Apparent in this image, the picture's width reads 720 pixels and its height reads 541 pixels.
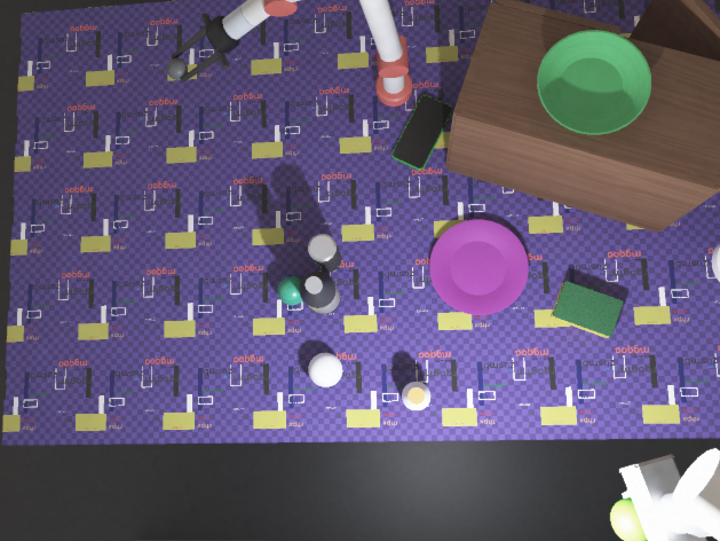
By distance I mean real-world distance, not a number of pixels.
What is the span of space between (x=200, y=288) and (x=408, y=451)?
1.03 meters

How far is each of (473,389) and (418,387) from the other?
0.521ft

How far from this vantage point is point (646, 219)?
1551mm

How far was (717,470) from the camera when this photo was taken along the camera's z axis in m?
0.94

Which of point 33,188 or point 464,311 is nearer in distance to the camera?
point 464,311

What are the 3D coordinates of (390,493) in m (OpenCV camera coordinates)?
(0.089, 0.651, 2.407)

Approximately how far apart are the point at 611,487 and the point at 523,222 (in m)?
1.10

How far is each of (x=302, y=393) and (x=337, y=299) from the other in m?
0.20

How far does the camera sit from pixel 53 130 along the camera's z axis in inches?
67.76

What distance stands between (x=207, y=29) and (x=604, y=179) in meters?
0.73

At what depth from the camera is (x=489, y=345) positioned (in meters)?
1.59

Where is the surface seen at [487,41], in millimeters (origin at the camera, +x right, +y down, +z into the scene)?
(208, -375, 1356)

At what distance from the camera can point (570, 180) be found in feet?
4.83

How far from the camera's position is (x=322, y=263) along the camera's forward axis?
59.84 inches

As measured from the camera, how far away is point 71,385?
163.0 centimetres

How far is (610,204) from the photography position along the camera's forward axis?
153.3 centimetres

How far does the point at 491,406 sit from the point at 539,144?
515 mm

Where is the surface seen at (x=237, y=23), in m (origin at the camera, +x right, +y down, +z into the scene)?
(-0.212, -0.428, 1.403)

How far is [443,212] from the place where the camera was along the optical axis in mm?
1640
